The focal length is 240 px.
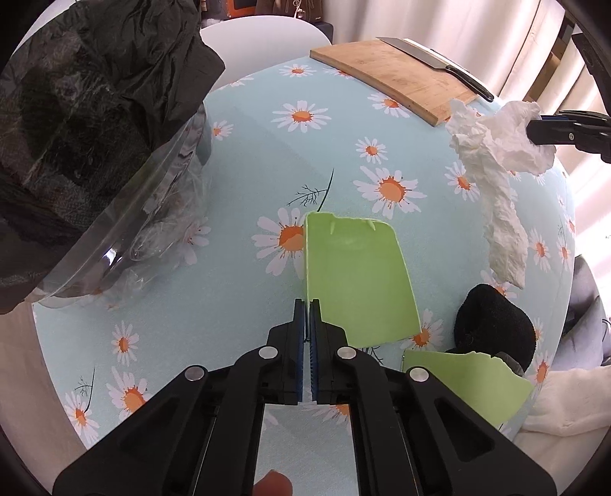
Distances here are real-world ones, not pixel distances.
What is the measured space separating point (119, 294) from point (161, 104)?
0.157 m

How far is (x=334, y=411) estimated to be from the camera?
0.454ft

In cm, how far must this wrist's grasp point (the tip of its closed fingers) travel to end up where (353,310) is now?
2.8

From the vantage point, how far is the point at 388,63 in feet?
0.975

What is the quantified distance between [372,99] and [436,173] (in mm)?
141

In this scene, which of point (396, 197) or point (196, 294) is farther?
point (396, 197)

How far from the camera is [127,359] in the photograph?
14.1 centimetres

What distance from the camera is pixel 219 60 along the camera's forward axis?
0.294ft

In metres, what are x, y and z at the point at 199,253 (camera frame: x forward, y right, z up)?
(0.179, -0.087, -0.004)

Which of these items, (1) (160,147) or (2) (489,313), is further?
(2) (489,313)

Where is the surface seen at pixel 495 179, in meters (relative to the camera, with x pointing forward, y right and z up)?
(0.106, 0.118, 0.043)

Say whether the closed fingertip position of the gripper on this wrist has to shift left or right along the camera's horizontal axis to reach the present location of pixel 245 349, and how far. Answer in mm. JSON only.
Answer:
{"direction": "left", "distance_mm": 42}

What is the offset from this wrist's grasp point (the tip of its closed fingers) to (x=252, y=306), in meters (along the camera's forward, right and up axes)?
(0.035, -0.038, -0.008)

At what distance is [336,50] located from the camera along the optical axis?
30.4cm

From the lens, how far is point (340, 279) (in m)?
0.136

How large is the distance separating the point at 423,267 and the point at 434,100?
26.2 cm

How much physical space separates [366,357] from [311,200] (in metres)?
0.149

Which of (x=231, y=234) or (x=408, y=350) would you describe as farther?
(x=231, y=234)

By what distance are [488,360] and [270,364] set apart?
0.327 feet

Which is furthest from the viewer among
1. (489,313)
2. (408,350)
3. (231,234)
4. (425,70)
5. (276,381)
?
(425,70)

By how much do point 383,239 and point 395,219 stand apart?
0.052 meters

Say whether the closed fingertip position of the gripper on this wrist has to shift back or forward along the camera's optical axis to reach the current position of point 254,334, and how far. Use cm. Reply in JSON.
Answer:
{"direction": "forward", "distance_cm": 2.8}

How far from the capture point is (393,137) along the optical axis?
0.238 metres

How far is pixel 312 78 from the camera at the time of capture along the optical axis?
28.4 centimetres

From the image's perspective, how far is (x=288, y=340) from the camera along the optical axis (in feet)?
0.285

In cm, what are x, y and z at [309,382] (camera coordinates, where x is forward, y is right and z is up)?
(13.8, 0.3, -8.9)

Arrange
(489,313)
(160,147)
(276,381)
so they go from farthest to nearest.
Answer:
(489,313)
(160,147)
(276,381)
